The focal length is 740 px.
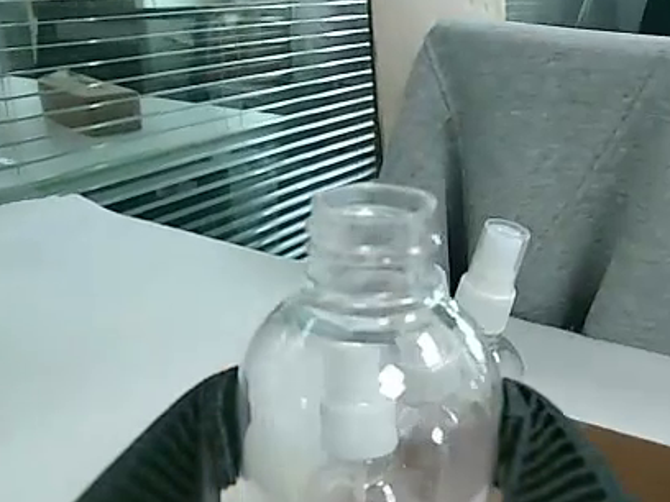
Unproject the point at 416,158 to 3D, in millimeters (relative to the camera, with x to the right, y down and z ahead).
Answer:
(60, -69, 548)

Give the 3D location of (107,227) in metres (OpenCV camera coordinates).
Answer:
(-0.213, -0.022, 0.708)

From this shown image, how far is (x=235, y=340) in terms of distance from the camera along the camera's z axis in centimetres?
52.6

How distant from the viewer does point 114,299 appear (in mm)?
584

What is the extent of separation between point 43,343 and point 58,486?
154 mm

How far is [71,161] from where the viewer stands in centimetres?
86.7

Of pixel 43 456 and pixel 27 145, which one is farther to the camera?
pixel 27 145

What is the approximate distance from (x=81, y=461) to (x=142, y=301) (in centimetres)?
19.4

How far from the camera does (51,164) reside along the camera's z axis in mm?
844

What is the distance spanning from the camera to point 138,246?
0.670 m

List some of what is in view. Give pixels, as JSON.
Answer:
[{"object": "clear bottle", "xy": [370, 317]}]

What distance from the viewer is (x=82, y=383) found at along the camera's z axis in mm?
478

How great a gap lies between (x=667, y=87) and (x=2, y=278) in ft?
1.656

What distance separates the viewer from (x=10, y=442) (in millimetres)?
420

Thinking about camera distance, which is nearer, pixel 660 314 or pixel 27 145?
pixel 660 314

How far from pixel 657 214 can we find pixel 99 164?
0.663 meters

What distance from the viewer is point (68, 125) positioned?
2.815 feet
